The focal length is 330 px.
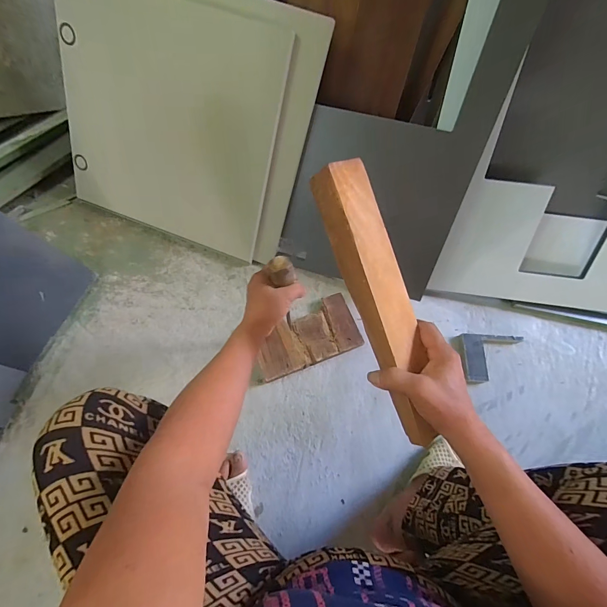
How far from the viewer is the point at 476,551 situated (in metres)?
0.352

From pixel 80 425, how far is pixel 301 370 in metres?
0.424

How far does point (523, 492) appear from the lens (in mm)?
289

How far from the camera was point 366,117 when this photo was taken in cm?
60.1

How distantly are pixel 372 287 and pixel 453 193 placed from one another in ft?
1.227

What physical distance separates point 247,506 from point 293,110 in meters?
0.698

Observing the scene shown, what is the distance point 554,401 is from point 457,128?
0.570 meters

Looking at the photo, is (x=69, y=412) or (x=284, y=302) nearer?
(x=69, y=412)

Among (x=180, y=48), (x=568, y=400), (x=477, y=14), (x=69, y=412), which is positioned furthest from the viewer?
(x=568, y=400)

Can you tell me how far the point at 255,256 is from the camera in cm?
74.4

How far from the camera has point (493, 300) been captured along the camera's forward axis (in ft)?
2.428

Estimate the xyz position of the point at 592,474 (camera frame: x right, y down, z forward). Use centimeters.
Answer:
(29.8, 17.7, 34.0)

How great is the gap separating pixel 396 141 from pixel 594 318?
601 millimetres

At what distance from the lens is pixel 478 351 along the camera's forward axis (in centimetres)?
68.7

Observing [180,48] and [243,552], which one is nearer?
[243,552]

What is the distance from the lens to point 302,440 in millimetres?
623

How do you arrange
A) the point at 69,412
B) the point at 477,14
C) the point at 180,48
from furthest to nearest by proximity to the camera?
the point at 180,48 > the point at 477,14 > the point at 69,412

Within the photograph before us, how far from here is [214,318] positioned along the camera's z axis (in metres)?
0.707

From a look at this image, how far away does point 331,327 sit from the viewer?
2.272ft

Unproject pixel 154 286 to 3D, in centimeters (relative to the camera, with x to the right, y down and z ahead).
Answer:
(-33.0, -3.7, 72.8)

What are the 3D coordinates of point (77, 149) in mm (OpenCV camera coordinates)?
(-510, -349, 743)

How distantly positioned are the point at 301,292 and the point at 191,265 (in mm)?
382
